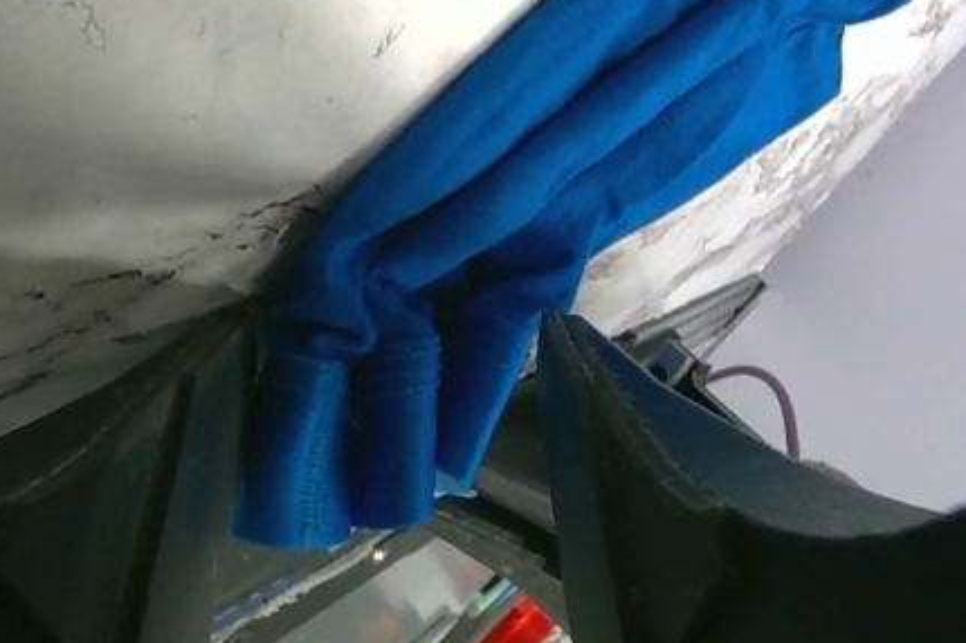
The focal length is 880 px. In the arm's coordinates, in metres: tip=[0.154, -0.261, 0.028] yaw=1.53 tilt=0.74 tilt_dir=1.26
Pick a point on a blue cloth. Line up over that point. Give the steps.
Blue cloth: pixel (686, 48)
Where the gripper would land: (387, 322)
Offset right in the image: about 0.068 m
Offset up in the image: about 0.019 m
Image right, in the arm's axes = (cos(yaw), sin(yaw)) = (cos(1.53), sin(1.53)) = (0.041, 0.999)
Image up, in the arm's axes = (-sin(yaw), cos(yaw)) = (-0.999, 0.041)
Move = offset right * image right + offset up * image up = 0.068 * (0.041, 0.999) + 0.019 * (-0.999, 0.041) = (-0.016, 0.069) m
Target = tip + move = (0.154, -0.261) + (-0.016, 0.069) = (0.138, -0.192) m
Distance to move = sqrt((-0.016)^2 + 0.069^2) = 0.071 m
Lined up to begin with (within 0.02 m)? 0.071 >= 0.02, so no
